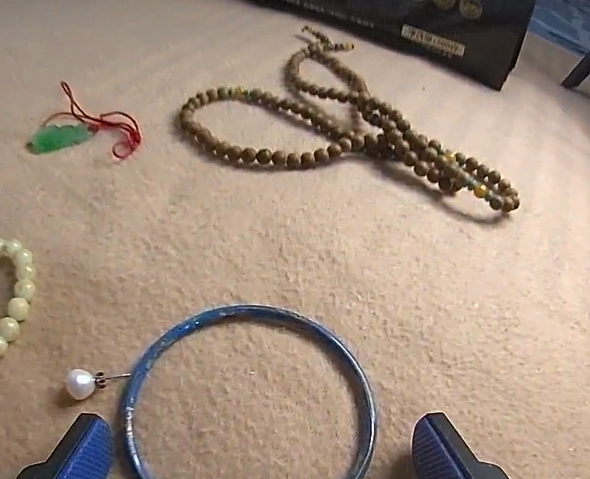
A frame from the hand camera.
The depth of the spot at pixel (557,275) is 17 centimetres.
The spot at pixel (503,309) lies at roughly 15 centimetres from the camera.
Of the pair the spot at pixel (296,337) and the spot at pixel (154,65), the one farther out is the spot at pixel (154,65).
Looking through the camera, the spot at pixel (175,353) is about 13 centimetres away.
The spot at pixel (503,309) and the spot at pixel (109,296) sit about 14 centimetres from each other.
